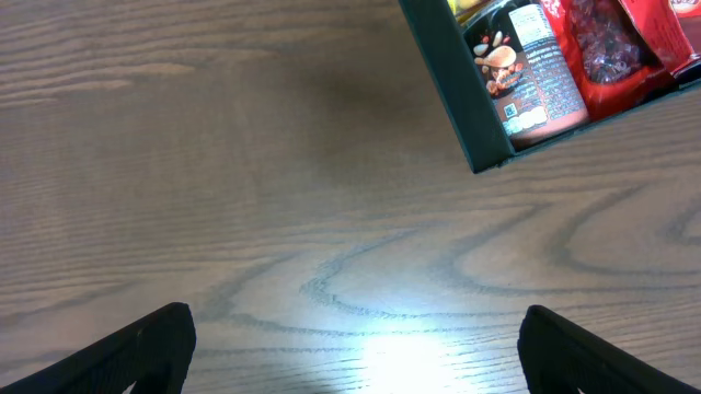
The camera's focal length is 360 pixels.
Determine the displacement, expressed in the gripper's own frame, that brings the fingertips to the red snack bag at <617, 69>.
right by 19.0 centimetres; up by 4.3 centimetres; forward by 19.7 centimetres
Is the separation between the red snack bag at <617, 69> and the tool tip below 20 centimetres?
no
